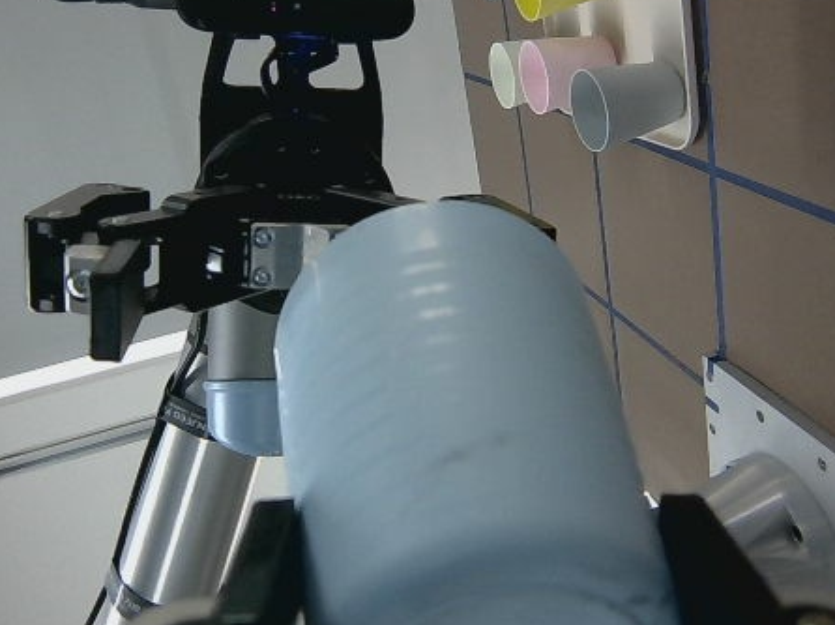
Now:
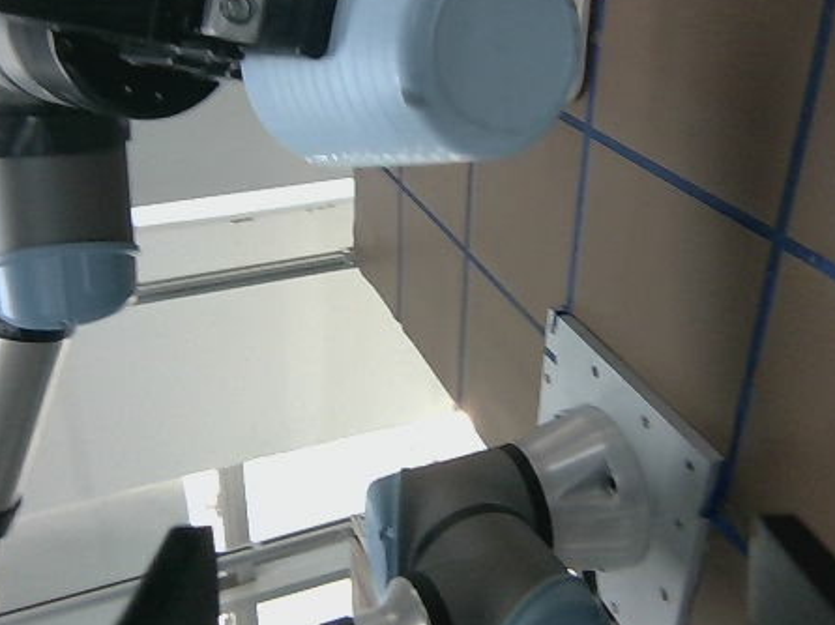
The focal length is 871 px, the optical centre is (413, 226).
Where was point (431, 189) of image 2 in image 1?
[568, 250]
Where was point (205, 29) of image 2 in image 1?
moved
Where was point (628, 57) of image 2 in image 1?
[740, 92]
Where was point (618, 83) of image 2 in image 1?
[735, 119]
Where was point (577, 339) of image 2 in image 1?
[737, 385]
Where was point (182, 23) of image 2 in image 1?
moved
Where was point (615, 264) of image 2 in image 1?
[763, 303]
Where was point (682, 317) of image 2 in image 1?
out of view
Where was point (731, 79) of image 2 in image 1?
out of view
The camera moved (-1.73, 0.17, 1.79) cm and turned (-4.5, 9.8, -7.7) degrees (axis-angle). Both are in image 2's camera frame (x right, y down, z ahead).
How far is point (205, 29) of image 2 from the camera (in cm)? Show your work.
Match in image 1: it moved, so can't triangulate
Depth ≈ 27.6 cm
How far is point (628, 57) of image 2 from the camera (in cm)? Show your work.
Match in image 1: (740, 92)
Lens distortion: small
Without the rotation = (740, 92) rotated by (4.5, -9.8, 7.7) degrees = (601, 63)
Shift in x = 601 - 628 = -27 px
Pixels from centre = 601 - 413 = 188 px
Depth = (focal length · move right - pixels from centre · move ahead) / shift = (871 · (-1.73) - 188 · 1.79) / (-27) = (-1506.83 - 336.52) / (-27) = -1843.35 / (-27) = 68.3 cm
